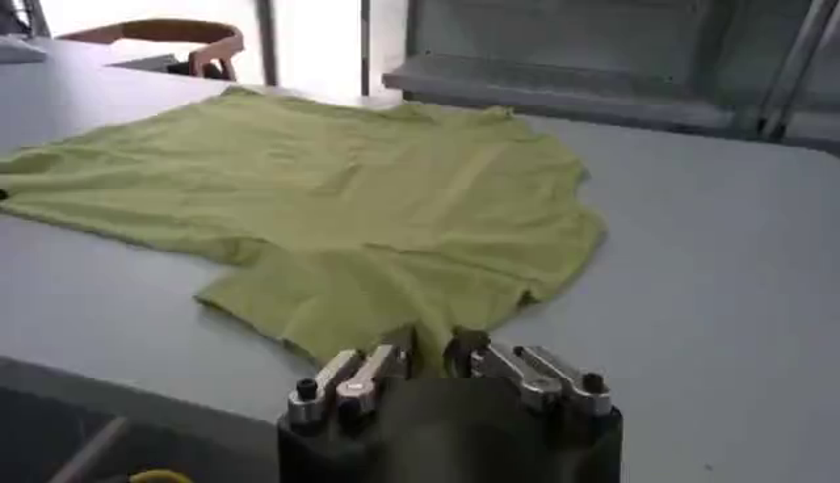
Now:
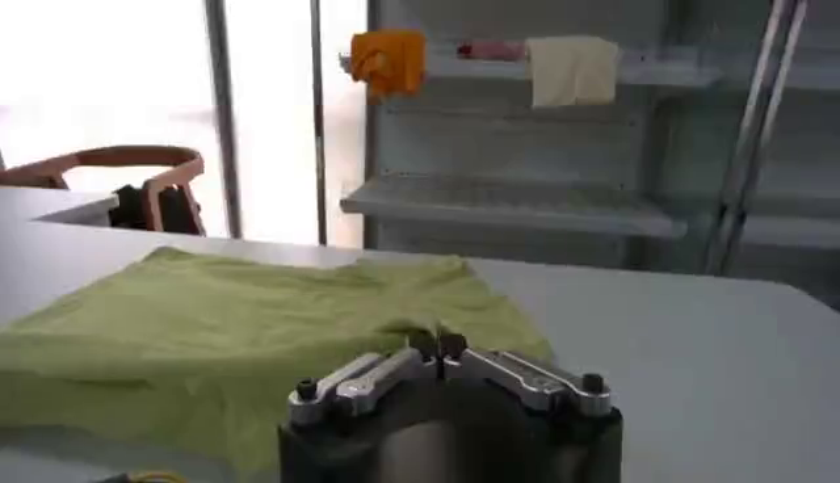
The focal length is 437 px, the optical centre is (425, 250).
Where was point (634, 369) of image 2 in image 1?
[658, 192]
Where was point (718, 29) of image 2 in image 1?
out of view
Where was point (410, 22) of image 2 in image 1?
out of view
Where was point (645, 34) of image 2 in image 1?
out of view
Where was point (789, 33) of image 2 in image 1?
out of view
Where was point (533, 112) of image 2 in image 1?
out of view
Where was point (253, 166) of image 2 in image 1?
[292, 45]
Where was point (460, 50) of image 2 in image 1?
out of view
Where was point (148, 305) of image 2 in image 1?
[227, 125]
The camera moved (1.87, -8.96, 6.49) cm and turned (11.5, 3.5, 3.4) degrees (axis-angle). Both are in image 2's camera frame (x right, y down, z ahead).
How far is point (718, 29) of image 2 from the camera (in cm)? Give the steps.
Same point in image 1: out of view, so can't triangulate
Depth ≈ 103.4 cm
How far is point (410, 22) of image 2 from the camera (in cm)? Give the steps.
Same point in image 1: out of view, so can't triangulate
Depth ≈ 140.0 cm
